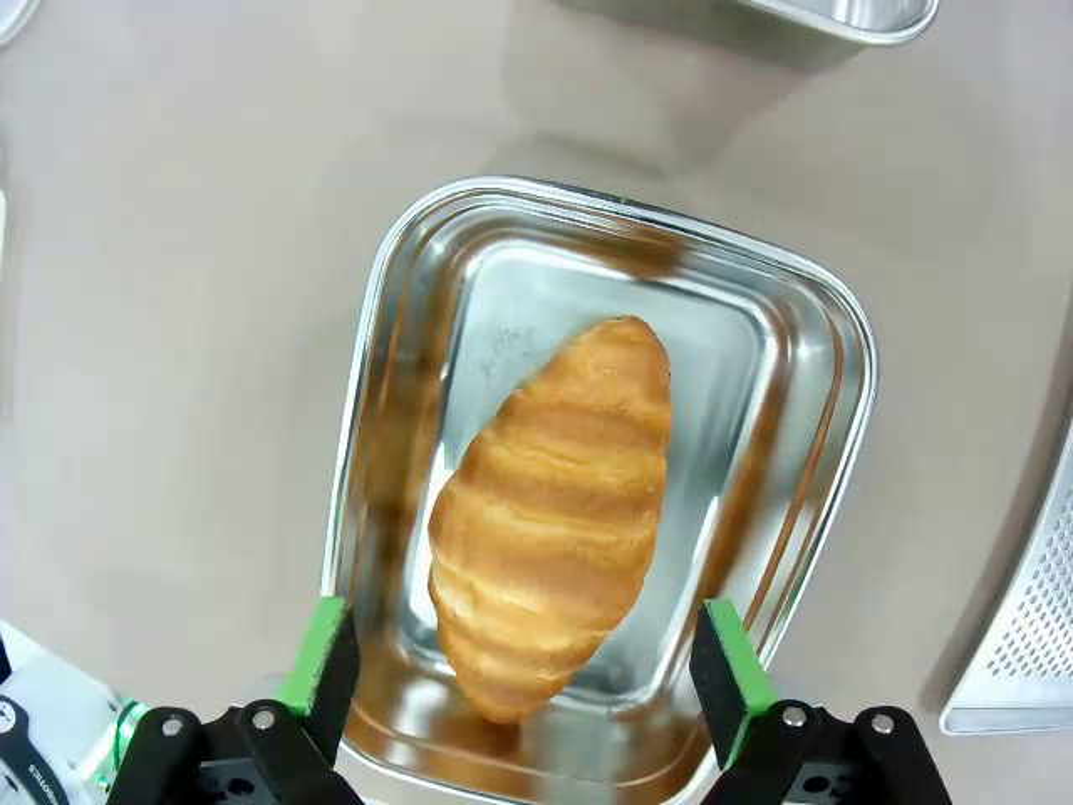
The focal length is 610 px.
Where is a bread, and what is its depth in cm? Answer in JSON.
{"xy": [554, 512], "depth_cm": 16.7}
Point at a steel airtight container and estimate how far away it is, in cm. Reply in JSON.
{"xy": [775, 405], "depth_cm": 17.9}
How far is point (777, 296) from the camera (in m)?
0.17
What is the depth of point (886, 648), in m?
0.21
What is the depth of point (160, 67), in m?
0.18
